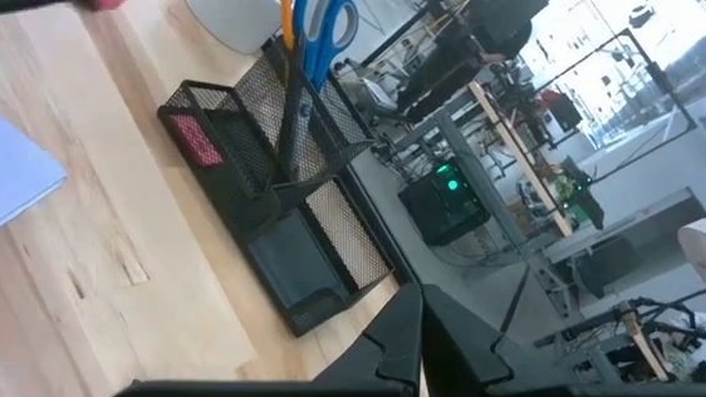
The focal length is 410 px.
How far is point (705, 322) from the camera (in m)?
3.162
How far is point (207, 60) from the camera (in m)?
0.402
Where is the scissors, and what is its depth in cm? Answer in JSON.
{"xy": [322, 48], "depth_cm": 33.5}
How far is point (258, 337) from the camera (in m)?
0.279
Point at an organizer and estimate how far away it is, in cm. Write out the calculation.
Position in the image: (266, 165)
Edges: (223, 220), (363, 133)
Size in the image = sqrt((363 - 223)^2 + (220 - 133)^2) = 165 px
Physical size: about 13.6 cm
Distance from the camera = focal length * physical size / size in the image = 410 * 13.6 / 165 = 33.8 cm
